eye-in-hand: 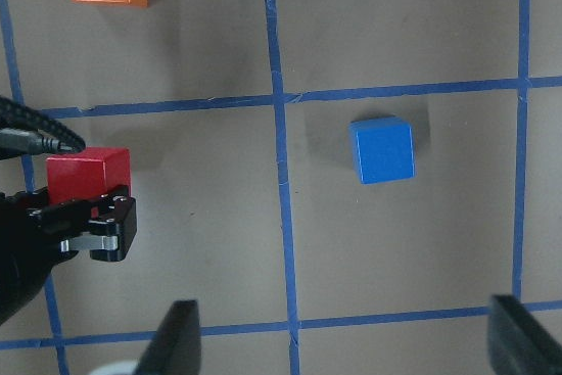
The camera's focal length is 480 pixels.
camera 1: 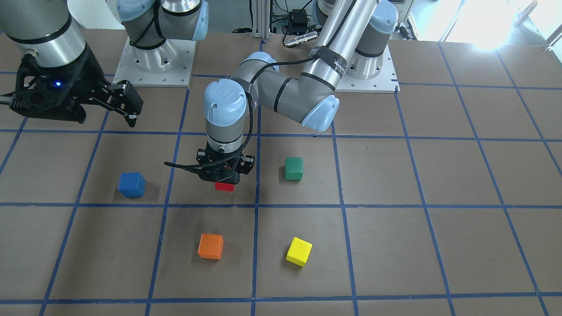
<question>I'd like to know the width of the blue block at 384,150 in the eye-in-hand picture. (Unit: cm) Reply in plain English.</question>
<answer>The span of the blue block at 384,150 in the eye-in-hand picture from edge to edge is 5.3 centimetres.</answer>
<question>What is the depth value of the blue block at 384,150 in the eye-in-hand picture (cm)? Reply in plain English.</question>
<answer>The distance between the camera and the blue block at 384,150 in the eye-in-hand picture comes out to 41.4 centimetres.</answer>
